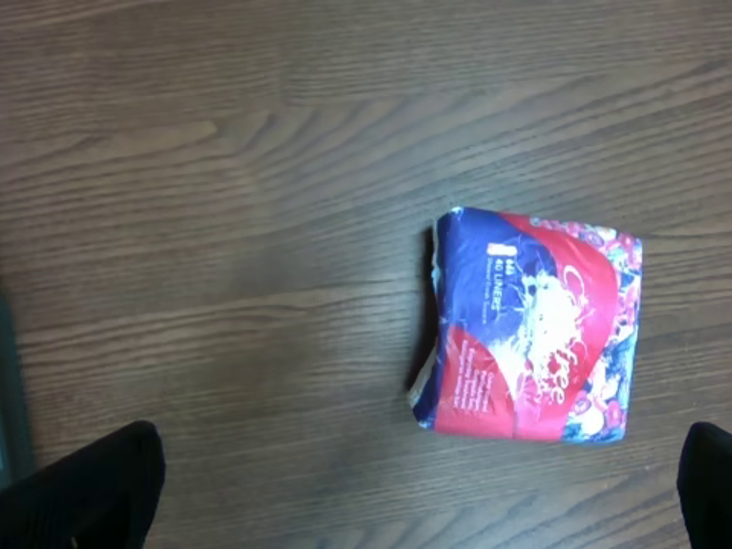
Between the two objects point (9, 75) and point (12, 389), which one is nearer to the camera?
point (12, 389)

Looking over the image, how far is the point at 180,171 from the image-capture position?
1.138 feet

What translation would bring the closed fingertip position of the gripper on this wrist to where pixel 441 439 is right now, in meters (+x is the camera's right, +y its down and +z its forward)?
(0.043, 0.078, 0.236)

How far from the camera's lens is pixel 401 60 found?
35.0cm

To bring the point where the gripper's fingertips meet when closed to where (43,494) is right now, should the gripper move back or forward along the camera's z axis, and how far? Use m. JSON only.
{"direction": "back", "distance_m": 0.025}

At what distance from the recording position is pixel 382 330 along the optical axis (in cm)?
33.7

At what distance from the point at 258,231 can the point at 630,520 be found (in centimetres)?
32.5

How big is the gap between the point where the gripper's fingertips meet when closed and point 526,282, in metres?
0.20

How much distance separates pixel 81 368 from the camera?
0.34 m

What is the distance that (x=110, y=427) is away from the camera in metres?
0.34

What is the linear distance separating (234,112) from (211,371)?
0.18 m

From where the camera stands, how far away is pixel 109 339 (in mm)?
340

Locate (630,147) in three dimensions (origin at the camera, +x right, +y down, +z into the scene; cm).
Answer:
(19.2, -9.3, 34.2)

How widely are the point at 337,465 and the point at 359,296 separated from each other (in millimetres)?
113

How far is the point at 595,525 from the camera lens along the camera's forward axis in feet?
1.06

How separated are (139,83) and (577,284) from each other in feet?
1.04

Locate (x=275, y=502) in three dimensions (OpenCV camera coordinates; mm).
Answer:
(-59, 150, 331)

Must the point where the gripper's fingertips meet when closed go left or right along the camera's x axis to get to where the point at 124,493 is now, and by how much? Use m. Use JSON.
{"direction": "left", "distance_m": 0.047}

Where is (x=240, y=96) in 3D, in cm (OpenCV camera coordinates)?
(-8.5, -12.2, 35.0)

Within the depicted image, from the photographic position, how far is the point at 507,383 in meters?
0.27

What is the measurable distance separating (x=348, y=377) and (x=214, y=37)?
252mm

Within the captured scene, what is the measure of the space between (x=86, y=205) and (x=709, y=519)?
372 millimetres

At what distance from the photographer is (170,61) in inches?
13.87
